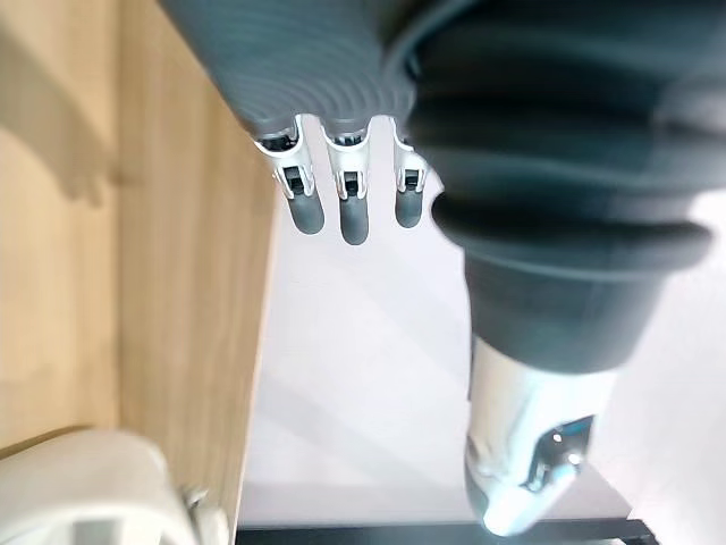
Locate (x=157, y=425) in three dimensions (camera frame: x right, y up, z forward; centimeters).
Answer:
(-10.1, -6.7, 15.9)

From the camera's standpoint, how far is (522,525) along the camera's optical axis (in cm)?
10.2

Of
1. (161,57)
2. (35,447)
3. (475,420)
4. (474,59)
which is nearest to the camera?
(474,59)

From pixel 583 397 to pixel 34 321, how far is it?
191 mm

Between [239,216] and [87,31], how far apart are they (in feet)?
0.223

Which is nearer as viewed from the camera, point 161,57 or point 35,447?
point 161,57

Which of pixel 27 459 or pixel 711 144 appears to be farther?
pixel 27 459

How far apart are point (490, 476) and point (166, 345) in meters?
0.136

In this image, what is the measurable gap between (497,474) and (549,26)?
8.1cm

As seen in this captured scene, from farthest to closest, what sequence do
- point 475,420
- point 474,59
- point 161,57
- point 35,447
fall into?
point 35,447, point 161,57, point 475,420, point 474,59

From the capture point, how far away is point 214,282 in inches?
5.14

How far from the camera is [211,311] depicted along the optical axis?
0.135 meters

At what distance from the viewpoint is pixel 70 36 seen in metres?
0.104

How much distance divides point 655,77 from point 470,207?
2.5 centimetres

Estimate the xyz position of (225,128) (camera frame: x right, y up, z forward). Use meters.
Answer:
(-0.046, 0.048, 0.108)

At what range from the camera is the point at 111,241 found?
5.53 inches

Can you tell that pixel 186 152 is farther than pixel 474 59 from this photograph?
Yes

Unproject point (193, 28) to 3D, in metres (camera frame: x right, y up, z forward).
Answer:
(-0.027, 0.038, 0.051)

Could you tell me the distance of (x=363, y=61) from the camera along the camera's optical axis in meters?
0.053

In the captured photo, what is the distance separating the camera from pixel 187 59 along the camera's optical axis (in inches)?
4.10

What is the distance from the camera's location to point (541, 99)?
4.0 cm

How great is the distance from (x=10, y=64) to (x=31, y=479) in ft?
0.465

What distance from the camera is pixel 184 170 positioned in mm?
118
